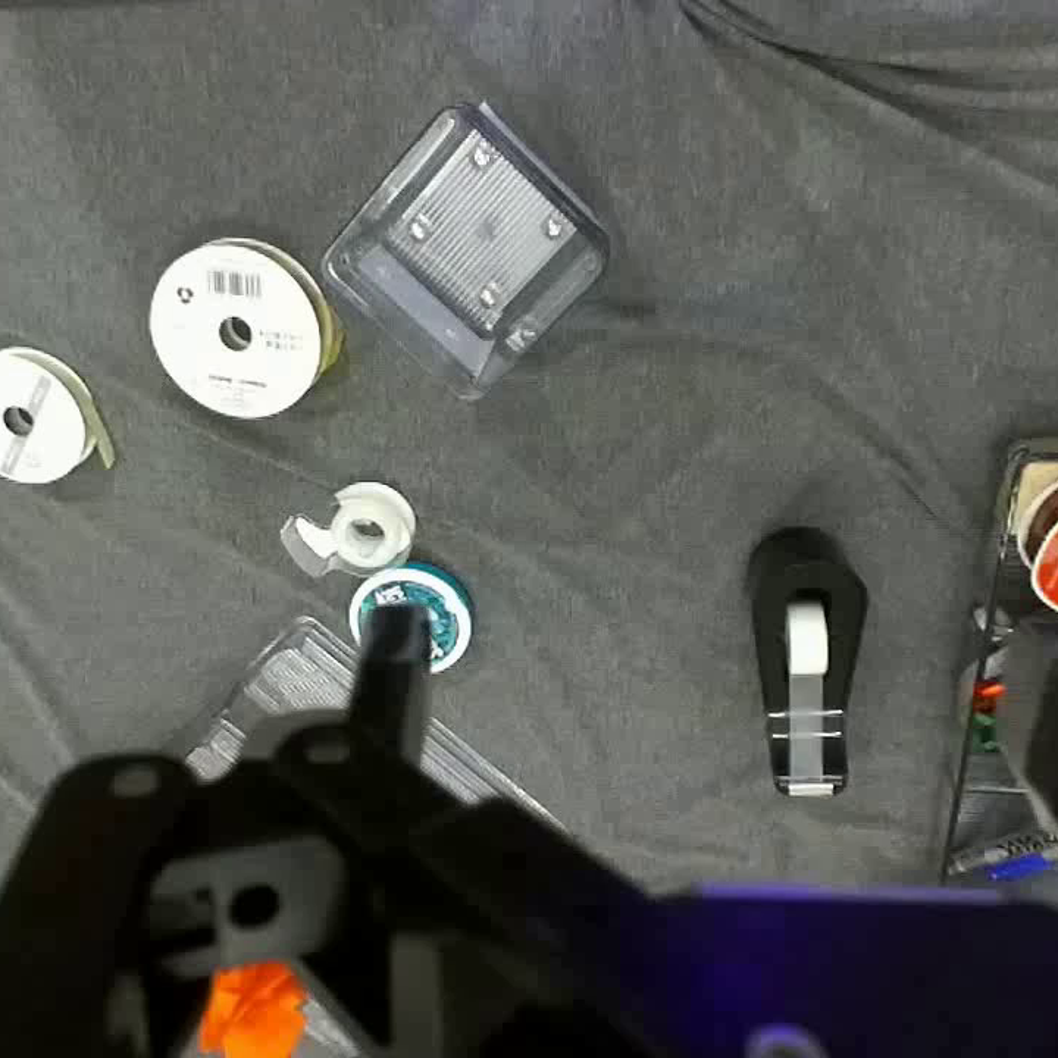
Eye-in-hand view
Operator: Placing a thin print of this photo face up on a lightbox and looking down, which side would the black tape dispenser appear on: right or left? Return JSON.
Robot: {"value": "right"}
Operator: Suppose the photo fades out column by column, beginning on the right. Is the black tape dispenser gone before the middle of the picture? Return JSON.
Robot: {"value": "yes"}
